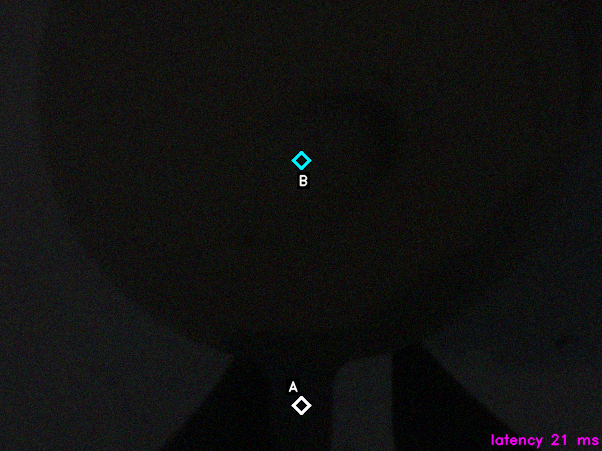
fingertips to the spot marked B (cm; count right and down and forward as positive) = [0, -5, -2]
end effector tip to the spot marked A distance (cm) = 2
